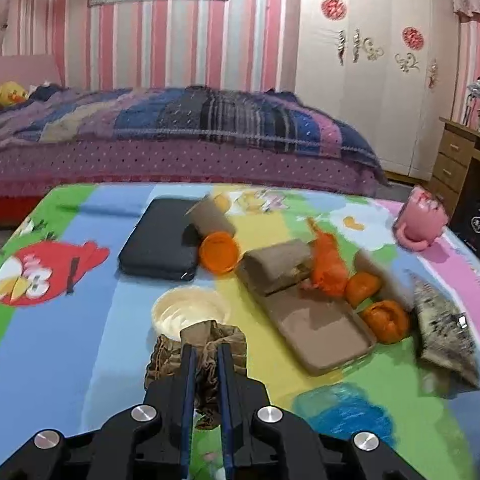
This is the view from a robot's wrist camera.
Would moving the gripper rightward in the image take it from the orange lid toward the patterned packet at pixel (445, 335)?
Yes

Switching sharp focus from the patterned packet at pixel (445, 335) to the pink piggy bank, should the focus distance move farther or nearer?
Farther

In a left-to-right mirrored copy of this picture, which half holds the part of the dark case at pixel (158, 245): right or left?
Right

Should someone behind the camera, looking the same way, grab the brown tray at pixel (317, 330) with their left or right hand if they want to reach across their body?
Left

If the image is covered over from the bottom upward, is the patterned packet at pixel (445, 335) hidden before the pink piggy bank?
Yes

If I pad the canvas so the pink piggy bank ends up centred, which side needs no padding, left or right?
Left

